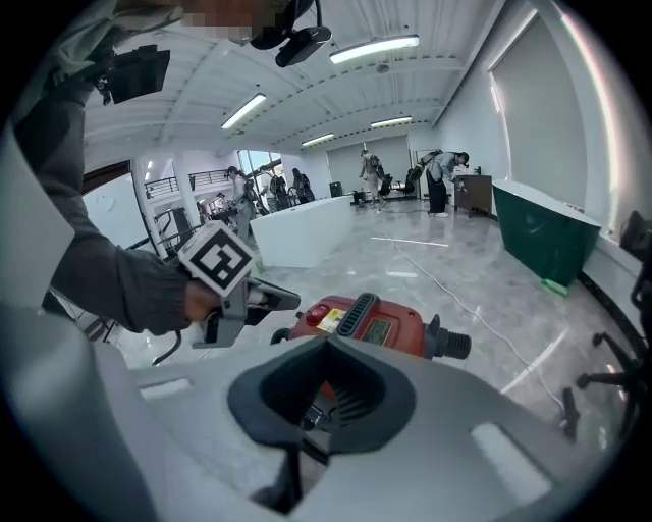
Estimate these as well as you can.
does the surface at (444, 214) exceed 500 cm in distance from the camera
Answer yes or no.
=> No.
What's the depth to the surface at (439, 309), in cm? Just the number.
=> 73.3
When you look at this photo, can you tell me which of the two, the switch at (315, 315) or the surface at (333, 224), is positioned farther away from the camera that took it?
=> surface at (333, 224)
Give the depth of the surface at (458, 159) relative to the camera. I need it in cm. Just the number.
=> 180.2
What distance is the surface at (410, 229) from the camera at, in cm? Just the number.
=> 208.0
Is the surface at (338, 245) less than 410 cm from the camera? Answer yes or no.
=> Yes.
